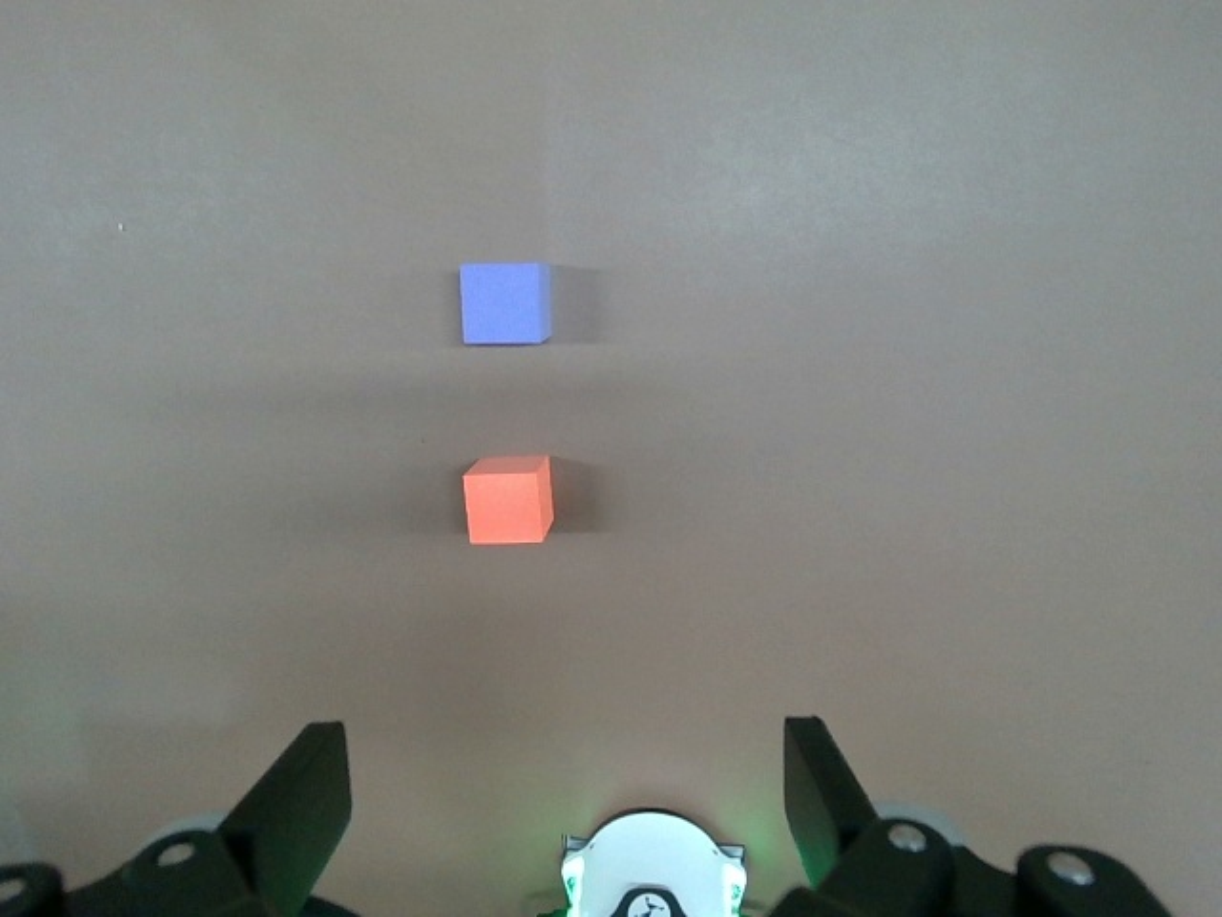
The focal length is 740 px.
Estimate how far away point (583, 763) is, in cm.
74.0
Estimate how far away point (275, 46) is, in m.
0.586
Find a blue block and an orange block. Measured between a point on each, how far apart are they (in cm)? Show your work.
Blue block: at (506, 297), depth ≈ 56.3 cm
Orange block: at (506, 488), depth ≈ 60.2 cm
Difference across the image ≈ 14.7 cm
Depth difference = 60.2 - 56.3 = 3.9 cm
Total distance = √(difference across the image² + depth difference²) = √(14.7² + 3.9²) = 15.2 cm
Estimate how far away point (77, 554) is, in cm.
72.4
